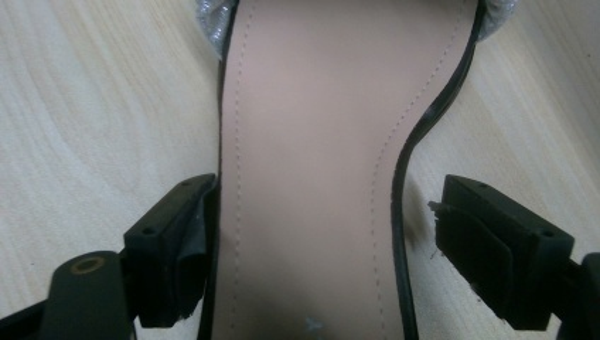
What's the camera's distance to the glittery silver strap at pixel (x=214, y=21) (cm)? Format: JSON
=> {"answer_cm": 11.1}
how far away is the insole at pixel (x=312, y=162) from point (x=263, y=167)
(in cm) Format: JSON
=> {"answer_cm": 1.6}
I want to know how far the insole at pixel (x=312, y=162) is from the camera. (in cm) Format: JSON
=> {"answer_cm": 10.5}
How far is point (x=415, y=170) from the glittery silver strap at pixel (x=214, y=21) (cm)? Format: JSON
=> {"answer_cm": 9.1}
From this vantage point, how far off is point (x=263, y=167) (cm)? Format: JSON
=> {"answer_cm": 10.5}
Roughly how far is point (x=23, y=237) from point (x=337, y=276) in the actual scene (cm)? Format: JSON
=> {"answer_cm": 11.4}
